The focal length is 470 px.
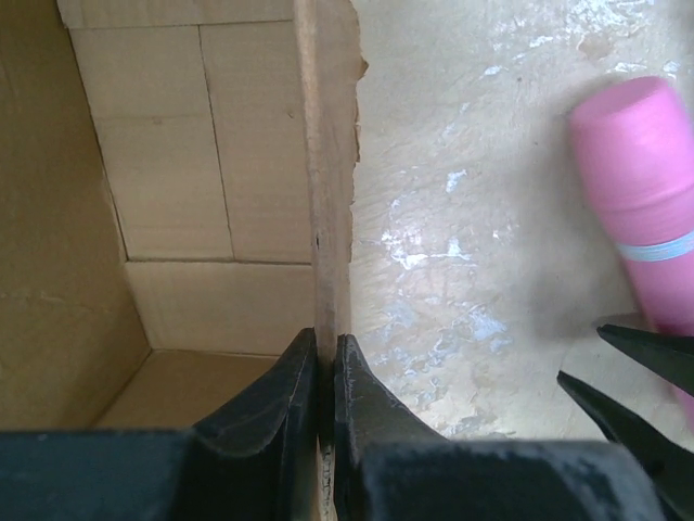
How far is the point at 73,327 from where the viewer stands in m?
0.23

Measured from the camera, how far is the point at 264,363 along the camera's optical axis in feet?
0.92

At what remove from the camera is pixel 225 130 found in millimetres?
230

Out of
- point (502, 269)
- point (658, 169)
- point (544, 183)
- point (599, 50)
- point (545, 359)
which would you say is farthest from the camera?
point (545, 359)

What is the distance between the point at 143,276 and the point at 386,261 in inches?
5.54

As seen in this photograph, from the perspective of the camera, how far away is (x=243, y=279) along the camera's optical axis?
0.27 m

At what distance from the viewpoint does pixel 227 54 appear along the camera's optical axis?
8.39 inches

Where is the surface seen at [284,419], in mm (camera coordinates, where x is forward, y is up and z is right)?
(79, -27, -11)

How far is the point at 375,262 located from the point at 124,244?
143mm

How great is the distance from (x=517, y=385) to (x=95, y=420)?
0.23 metres

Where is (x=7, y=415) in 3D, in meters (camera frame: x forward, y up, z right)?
(0.189, -0.063, -0.138)

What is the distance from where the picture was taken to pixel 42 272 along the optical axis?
21.1cm

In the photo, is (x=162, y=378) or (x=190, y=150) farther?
(x=162, y=378)

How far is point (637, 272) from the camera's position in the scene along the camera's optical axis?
0.21m

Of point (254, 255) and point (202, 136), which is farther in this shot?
point (254, 255)

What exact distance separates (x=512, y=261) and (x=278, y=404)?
0.19m

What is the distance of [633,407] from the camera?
28.0 cm

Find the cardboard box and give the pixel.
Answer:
(328, 163)
